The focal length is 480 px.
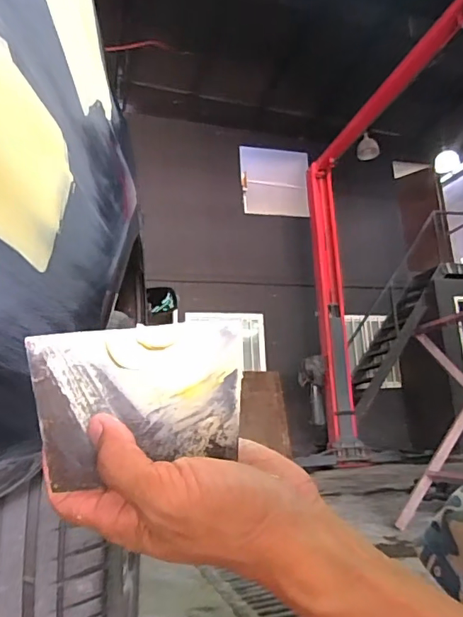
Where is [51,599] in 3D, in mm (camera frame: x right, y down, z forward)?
(-225, 365, 598)

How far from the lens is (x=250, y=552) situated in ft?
0.705

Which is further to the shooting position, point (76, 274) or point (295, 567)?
point (76, 274)

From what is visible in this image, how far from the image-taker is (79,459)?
262mm

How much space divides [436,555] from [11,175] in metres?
0.545

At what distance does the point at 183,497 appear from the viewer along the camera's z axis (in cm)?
21.0

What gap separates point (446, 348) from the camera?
2511mm

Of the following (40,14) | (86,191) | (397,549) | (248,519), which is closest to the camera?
(248,519)

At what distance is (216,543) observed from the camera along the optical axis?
21.2cm

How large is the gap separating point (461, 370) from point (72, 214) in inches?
97.41

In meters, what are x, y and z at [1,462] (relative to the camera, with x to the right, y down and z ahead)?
(-0.222, 0.149, 0.461)

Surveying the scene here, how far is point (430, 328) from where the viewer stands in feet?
7.833

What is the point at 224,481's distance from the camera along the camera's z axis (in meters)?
0.217

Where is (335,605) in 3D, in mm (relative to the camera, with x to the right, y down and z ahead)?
(46, 131, 211)

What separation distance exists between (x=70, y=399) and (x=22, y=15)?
1.201 ft

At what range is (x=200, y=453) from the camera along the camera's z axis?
0.831 ft

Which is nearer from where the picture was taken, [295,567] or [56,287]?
[295,567]

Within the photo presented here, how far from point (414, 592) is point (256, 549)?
0.078 metres

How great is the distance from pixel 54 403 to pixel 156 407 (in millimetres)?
59

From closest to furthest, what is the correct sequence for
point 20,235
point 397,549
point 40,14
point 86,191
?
1. point 20,235
2. point 40,14
3. point 86,191
4. point 397,549

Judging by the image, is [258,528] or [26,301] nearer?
[258,528]

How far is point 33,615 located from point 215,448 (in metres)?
0.514

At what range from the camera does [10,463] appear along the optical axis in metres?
0.476
